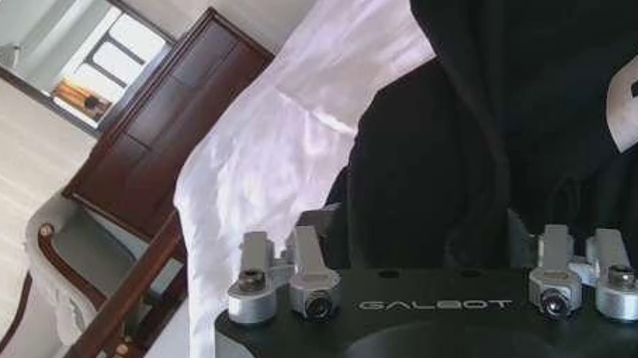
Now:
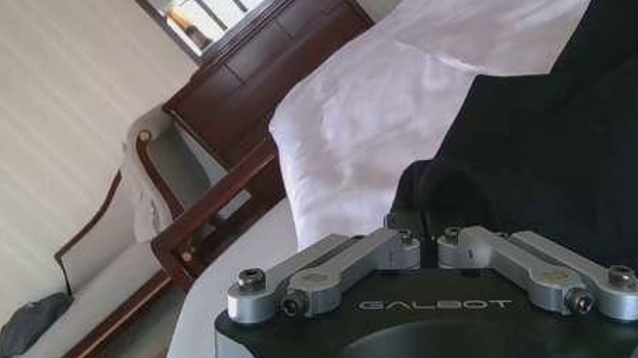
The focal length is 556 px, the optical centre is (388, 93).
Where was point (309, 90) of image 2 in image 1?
[205, 156]
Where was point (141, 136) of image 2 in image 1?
[42, 232]
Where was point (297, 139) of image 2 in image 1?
[193, 221]
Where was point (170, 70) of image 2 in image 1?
[66, 150]
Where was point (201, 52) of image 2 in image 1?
[97, 123]
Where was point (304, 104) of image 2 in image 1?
[201, 174]
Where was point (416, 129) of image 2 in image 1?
[299, 213]
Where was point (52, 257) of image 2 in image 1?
out of view
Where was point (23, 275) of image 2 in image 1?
out of view
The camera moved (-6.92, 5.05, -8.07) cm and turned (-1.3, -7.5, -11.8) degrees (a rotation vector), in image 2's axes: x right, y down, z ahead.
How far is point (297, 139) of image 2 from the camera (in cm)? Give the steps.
In image 1: (193, 221)
Lens distortion: small
Without the rotation = (193, 221) rotated by (1.3, 7.5, 11.8) degrees = (252, 170)
Disparity in x = 252 − 297 = -45 px
Pixels from centre = 252 − 388 = -136 px
Depth = (focal length × move right − pixels from centre × move ahead) / disparity = (556 × (-6.92) − (-136) × (-8.07)) / (-45) = (-3847.52 − 1097.52) / (-45) = -4945.04 / (-45) = 109.9 cm
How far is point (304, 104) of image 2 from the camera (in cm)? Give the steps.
In image 1: (201, 174)
Lens distortion: small
Without the rotation = (201, 174) rotated by (1.3, 7.5, 11.8) degrees = (268, 127)
Disparity in x = 268 − 304 = -36 px
Pixels from centre = 268 − 388 = -120 px
Depth = (focal length × move right − pixels from centre × move ahead) / disparity = (556 × (-6.92) − (-120) × (-8.07)) / (-36) = (-3847.52 − 968.4) / (-36) = -4815.92 / (-36) = 133.8 cm
